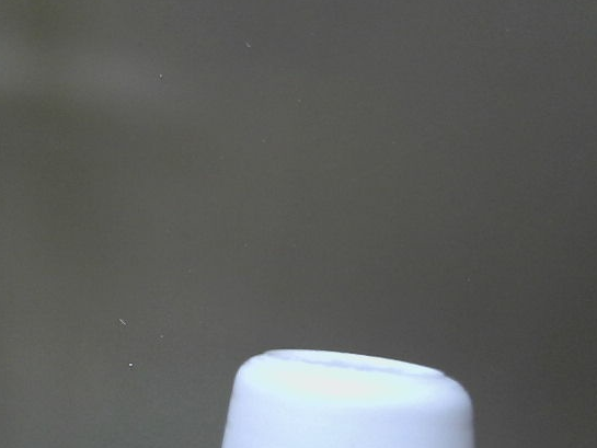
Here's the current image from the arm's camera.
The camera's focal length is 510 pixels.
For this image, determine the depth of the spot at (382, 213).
31.4 centimeters
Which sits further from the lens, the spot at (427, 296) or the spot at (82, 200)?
The spot at (82, 200)
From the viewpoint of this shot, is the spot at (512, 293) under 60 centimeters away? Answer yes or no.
Yes
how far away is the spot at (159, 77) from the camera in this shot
35.4 centimeters
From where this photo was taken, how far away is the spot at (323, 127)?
31.8 centimeters
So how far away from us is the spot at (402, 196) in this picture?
30.8 centimeters
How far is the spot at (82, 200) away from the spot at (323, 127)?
20.4 centimeters
